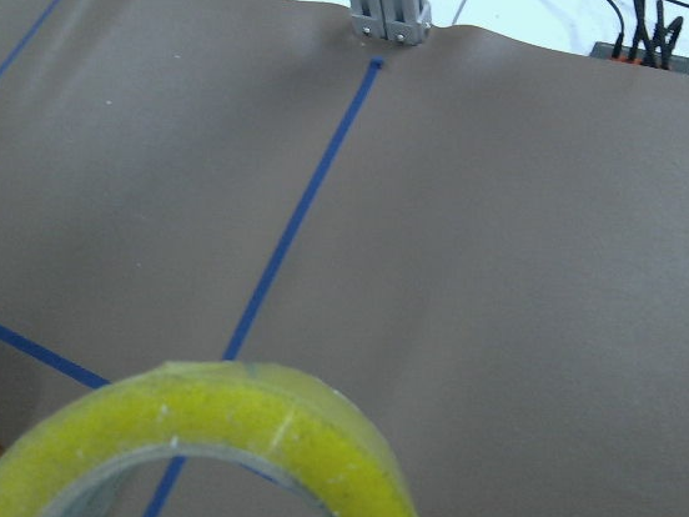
**Question:** Pixel (141, 69) and pixel (126, 249): which is further from the camera? Tell me briefly.
**Answer:** Looks like pixel (141, 69).

**Question:** How far does pixel (572, 269) lie from the point of view of this shot? Tell me briefly.
**Answer:** Depth: 406 mm.

**Question:** How far away from the viewer does pixel (625, 340) sit? Tell me briefly.
**Answer:** Approximately 378 mm.

